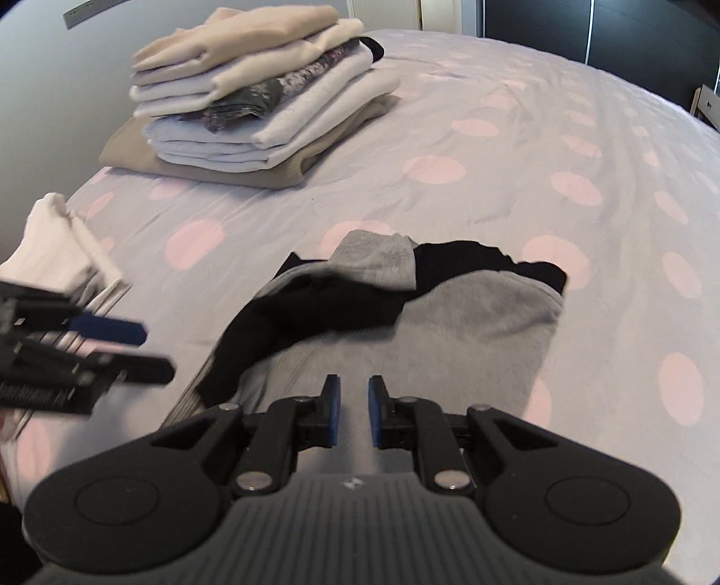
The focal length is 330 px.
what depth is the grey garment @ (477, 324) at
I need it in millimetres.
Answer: Roughly 212 millimetres from the viewpoint.
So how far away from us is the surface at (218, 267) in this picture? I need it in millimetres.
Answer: 303 millimetres or so.
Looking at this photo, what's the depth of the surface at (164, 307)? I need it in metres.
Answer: The surface at (164, 307) sits about 0.282 metres away.
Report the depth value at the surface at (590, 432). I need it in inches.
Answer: Roughly 7.0 inches from the viewpoint.
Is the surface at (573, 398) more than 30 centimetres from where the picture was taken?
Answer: No
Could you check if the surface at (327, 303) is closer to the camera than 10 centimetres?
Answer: No
